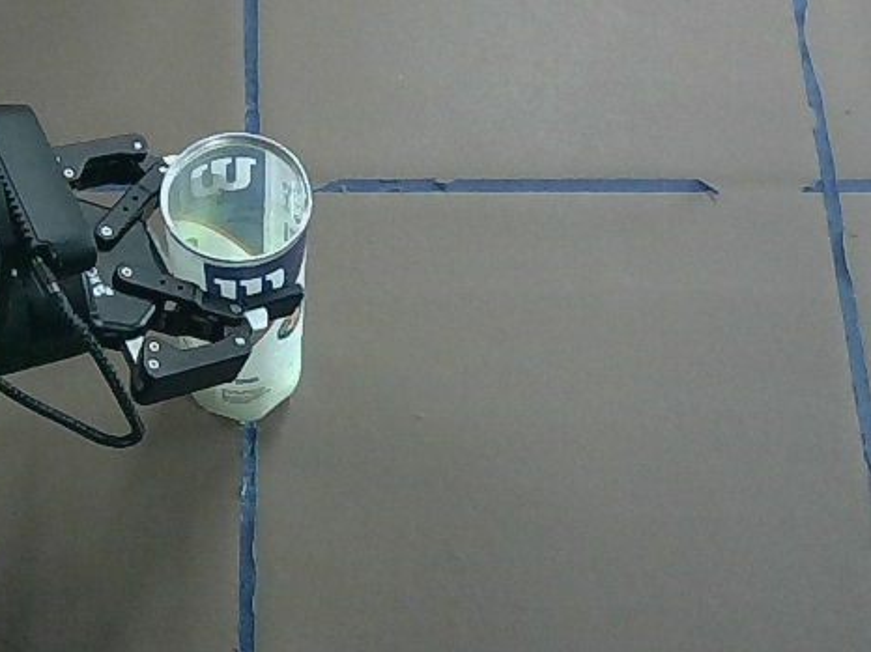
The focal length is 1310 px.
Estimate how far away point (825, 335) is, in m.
0.859
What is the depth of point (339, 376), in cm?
85.3
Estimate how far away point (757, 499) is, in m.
0.823
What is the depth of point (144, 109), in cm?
92.1
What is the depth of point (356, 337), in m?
0.859
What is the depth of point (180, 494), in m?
0.821
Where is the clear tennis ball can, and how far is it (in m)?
(236, 208), 0.736 m
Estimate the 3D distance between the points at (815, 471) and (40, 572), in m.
0.490
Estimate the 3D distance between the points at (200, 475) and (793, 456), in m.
0.376
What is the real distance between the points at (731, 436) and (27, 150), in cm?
50.4
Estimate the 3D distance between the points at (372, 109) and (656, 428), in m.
0.295
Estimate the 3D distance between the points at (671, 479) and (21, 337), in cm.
44.0
